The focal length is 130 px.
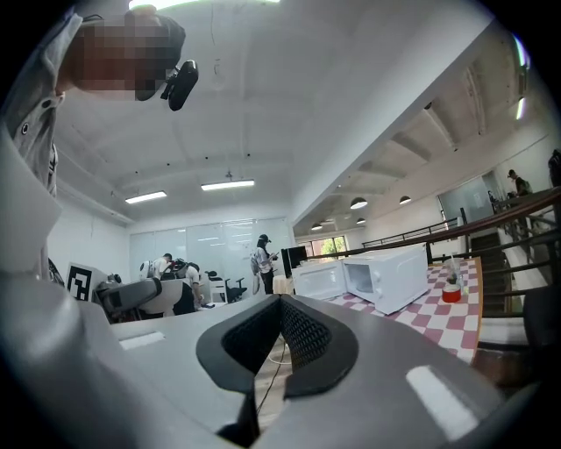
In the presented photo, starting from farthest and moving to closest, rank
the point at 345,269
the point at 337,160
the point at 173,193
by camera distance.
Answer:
1. the point at 173,193
2. the point at 337,160
3. the point at 345,269

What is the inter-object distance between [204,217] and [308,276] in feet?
12.632

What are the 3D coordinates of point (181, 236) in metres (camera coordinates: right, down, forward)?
(-2.945, 0.271, 3.425)

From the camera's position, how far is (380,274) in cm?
45.3

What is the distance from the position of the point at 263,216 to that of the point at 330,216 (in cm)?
375.7

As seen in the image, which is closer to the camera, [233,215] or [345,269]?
[345,269]

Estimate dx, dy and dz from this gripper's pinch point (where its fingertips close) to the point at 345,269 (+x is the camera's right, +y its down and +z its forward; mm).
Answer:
(458, 239, 726)

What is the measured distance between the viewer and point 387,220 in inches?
212.20

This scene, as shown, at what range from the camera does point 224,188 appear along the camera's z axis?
3989 millimetres

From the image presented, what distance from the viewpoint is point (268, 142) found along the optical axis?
2856mm

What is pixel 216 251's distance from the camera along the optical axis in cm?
355.8

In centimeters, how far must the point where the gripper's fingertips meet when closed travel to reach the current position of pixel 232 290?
329.8

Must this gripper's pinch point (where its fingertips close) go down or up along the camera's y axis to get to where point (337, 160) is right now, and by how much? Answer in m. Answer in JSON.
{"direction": "up", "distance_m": 1.096}

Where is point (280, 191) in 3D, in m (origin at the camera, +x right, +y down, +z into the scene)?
(-0.007, -1.203, 4.365)

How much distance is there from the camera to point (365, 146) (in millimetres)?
1285

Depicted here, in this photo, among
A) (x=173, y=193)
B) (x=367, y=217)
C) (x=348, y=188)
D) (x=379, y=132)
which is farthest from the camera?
(x=367, y=217)

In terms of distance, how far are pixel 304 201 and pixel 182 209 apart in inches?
146.30

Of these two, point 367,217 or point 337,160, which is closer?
point 337,160

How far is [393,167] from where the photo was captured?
13.320 feet

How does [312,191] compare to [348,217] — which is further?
[348,217]

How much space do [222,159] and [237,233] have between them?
2114 mm

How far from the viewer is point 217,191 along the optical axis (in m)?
3.934

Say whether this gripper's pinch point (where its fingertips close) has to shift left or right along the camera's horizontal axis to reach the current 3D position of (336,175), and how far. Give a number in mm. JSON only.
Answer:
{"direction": "right", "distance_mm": 899}

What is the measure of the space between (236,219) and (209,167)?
166.4cm

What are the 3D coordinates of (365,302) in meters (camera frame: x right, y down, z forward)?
(0.474, 0.419, 0.607)

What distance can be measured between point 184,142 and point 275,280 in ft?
11.155

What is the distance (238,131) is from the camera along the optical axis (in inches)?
93.65
